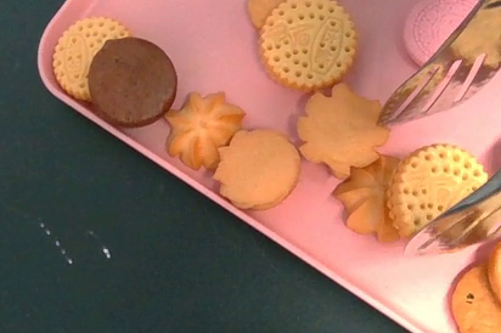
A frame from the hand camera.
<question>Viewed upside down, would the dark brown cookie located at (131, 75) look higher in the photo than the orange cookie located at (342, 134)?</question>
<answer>no</answer>
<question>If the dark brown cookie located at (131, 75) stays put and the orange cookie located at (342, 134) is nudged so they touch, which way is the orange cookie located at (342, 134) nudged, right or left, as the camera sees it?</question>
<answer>left</answer>
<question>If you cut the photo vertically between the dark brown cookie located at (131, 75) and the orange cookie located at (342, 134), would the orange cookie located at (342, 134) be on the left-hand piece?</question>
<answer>no</answer>
